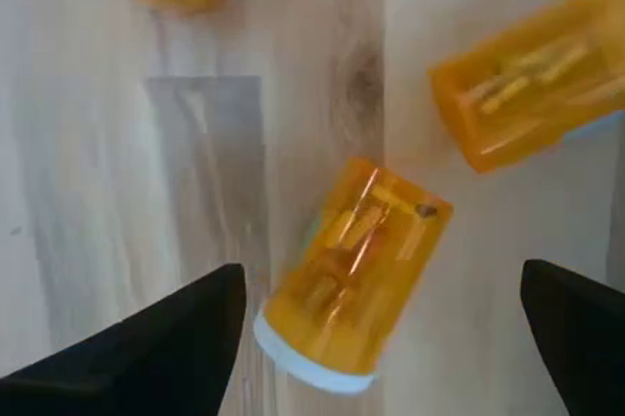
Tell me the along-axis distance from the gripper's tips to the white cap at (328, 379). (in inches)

0.7 inches

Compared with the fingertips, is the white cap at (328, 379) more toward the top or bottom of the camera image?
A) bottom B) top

A

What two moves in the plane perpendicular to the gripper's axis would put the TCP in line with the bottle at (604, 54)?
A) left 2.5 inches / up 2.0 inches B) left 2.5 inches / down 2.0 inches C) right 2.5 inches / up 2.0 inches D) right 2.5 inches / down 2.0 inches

C

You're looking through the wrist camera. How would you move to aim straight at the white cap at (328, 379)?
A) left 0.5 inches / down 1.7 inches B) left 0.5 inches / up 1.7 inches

A

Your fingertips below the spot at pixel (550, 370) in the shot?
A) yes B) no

B

